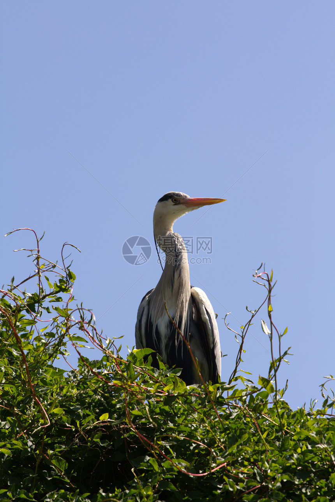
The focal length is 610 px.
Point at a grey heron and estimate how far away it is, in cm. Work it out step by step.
Position in the image: (178, 301)
Edge pixels: (168, 193), (187, 384)
Span in the image = sqrt((187 - 168)^2 + (384 - 193)^2) = 192 px
Real span ≈ 54.0 cm
Distance = focal length * real span / span in the image = 610 * 54.0 / 192 = 171.6 cm
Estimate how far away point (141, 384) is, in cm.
96.4
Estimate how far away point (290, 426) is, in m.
0.972
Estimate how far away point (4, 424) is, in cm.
96.0
